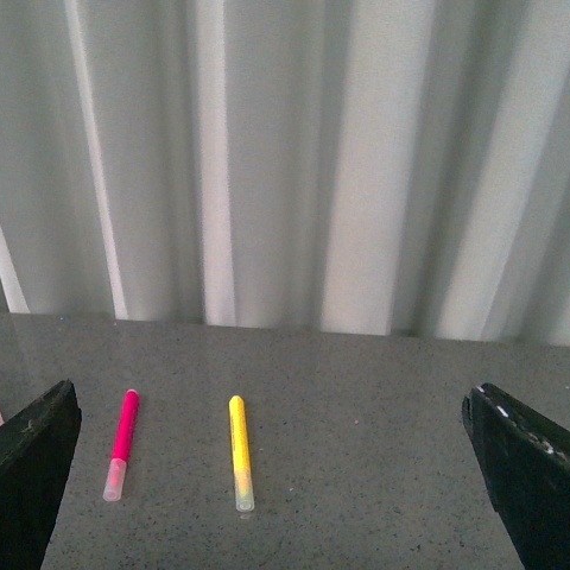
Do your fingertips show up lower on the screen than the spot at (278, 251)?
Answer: Yes.
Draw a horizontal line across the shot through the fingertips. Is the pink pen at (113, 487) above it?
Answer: No.
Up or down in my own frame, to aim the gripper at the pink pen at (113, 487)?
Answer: In the gripper frame, pointing straight at the pink pen at (113, 487) requires the gripper to move down.
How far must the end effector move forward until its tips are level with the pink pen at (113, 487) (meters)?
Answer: Estimated 0.201 meters.
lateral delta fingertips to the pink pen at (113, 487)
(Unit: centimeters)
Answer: 11.0 centimeters left to line up with the pink pen at (113, 487).
